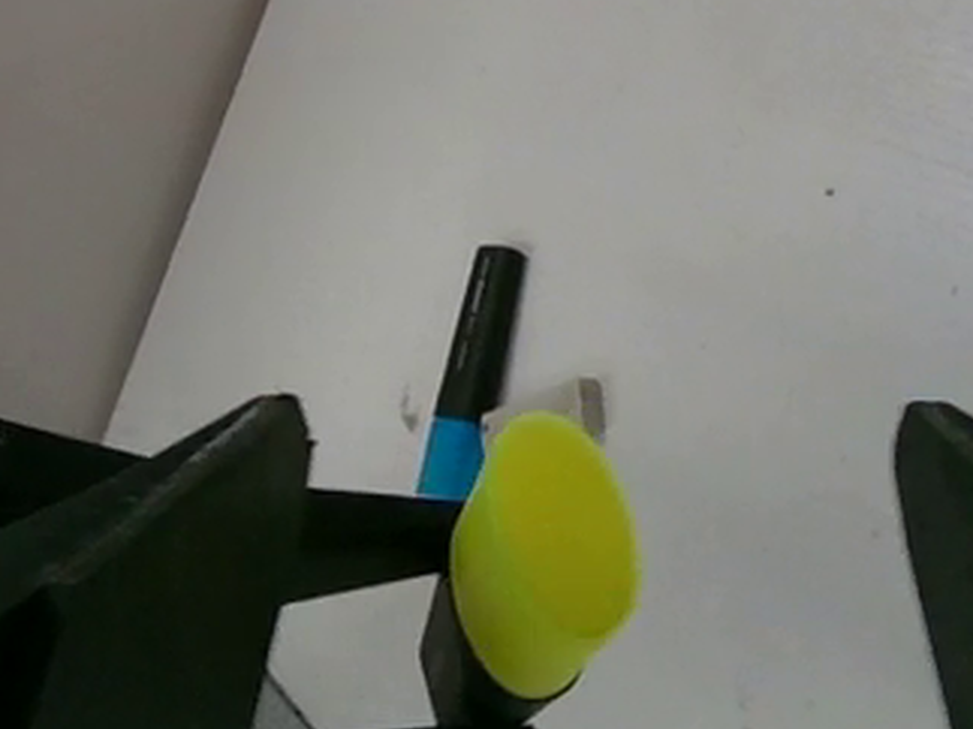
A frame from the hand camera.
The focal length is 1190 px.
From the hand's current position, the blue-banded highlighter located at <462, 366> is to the left.
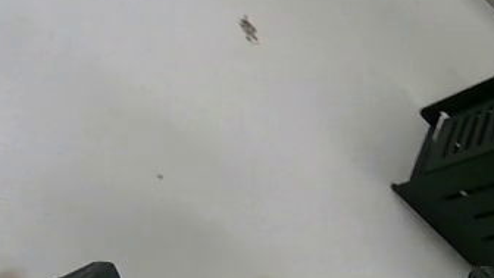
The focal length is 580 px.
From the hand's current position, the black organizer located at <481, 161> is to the right.
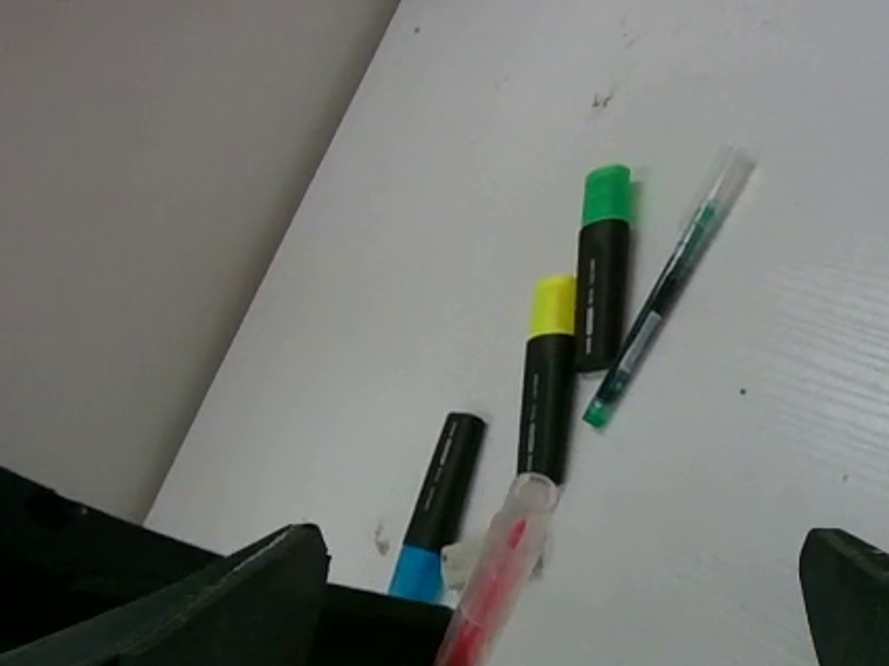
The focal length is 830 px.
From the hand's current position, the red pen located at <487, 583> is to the left.
